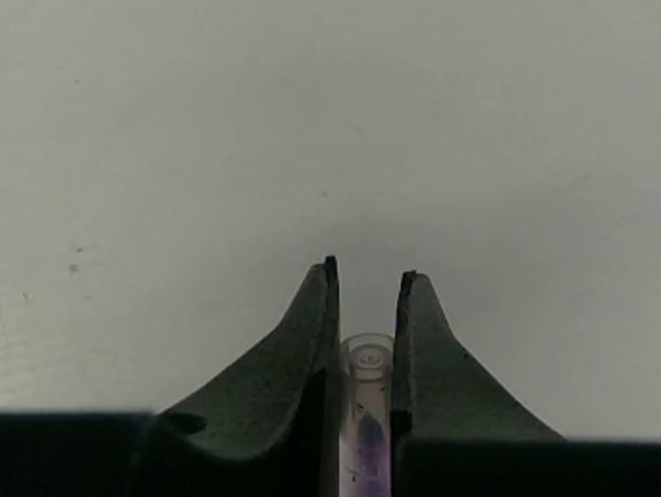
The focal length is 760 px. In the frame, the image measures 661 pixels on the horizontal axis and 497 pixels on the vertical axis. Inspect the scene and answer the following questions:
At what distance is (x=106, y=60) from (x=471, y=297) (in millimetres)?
141

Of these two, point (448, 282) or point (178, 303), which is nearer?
point (178, 303)

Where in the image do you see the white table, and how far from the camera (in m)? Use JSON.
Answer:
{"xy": [569, 78], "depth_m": 0.281}

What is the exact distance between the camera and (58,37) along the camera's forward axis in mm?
234

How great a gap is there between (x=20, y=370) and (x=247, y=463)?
19.6cm

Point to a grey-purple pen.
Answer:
[367,470]

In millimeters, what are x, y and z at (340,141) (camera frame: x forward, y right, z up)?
(253, 4, 36)

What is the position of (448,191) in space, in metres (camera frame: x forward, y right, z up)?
(0.262, 0.041, 0.020)

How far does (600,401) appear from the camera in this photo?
0.268 m

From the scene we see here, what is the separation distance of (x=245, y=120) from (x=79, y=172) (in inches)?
2.06

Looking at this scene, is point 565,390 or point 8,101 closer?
point 8,101

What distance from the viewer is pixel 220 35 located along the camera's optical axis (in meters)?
0.247

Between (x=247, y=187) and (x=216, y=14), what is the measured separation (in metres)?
0.058

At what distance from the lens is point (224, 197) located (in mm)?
241

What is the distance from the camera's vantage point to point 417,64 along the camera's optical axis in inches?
10.40

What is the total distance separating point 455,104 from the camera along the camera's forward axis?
0.266m

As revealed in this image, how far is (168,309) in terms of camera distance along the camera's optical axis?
0.765ft

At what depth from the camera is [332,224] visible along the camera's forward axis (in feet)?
0.818

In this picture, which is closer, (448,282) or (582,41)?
(448,282)
